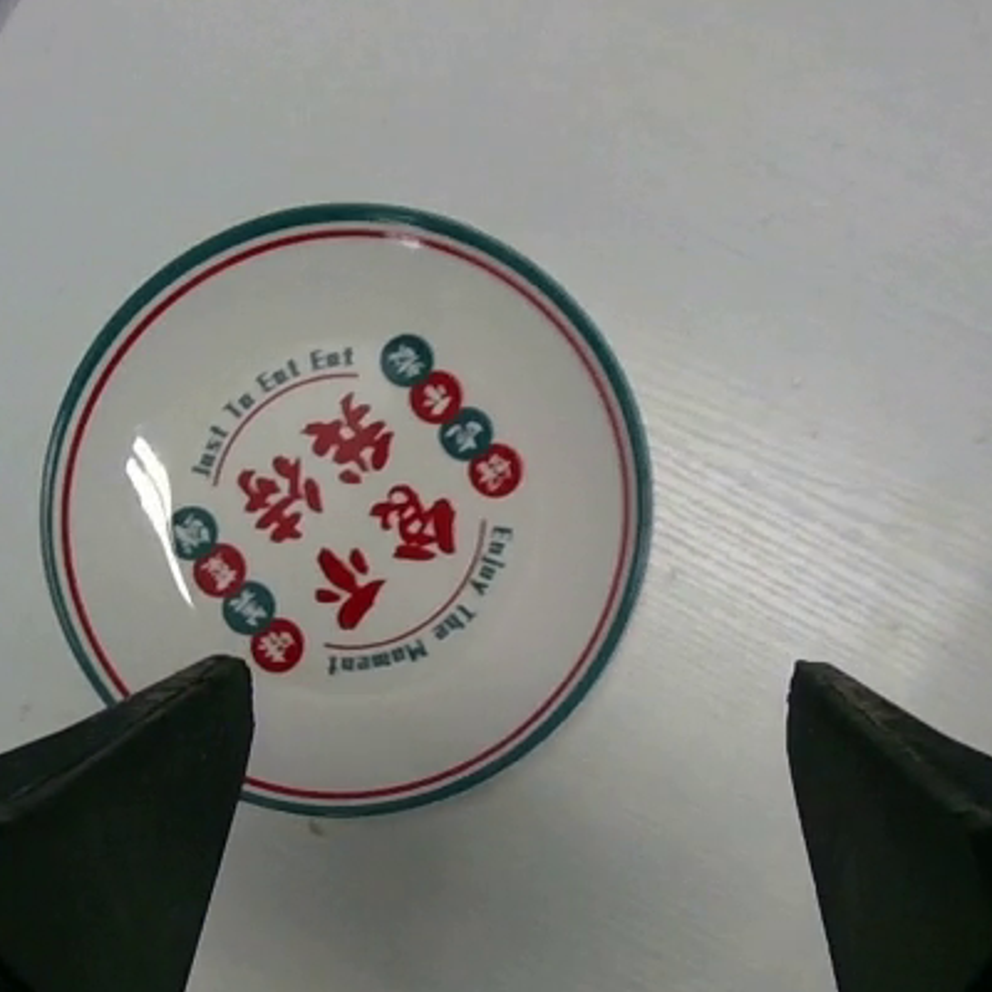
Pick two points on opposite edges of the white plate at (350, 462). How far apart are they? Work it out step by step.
Actual size ≈ 21.9 cm
Opposite edges: (103, 333), (597, 674)
Size in pixels = √((597 − 103)² + (674 − 333)²) = 600 px
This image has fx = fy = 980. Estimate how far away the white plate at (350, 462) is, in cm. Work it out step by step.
Depth = focal length × actual size ÷ size in pixels = 980 × 21.9 ÷ 600 = 35.8 cm
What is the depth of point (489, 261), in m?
0.35
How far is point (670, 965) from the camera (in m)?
0.33
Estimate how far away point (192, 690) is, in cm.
12.7
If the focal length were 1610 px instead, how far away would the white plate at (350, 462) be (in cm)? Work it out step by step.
Depth = focal length × actual size ÷ size in pixels = 1610 × 21.9 ÷ 600 = 58.8 cm
